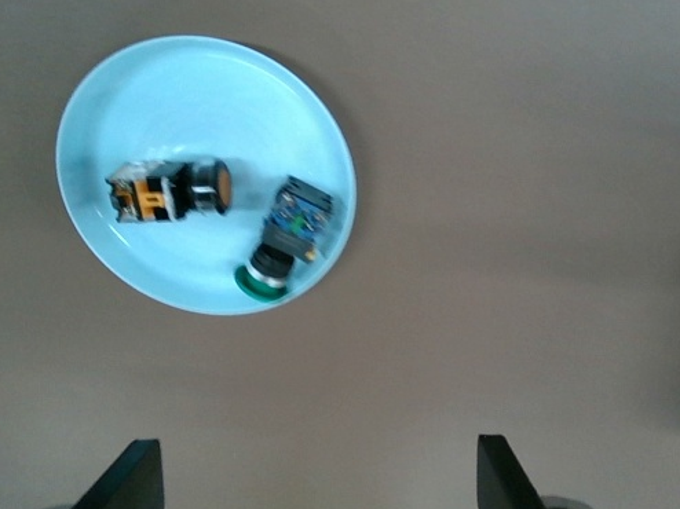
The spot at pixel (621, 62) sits 309 millimetres from the camera.
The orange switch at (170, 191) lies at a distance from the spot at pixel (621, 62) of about 279 millimetres.
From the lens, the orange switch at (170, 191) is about 317 millimetres away.
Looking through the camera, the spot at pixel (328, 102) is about 327 millimetres away.
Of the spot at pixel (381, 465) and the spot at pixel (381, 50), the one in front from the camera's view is the spot at pixel (381, 50).
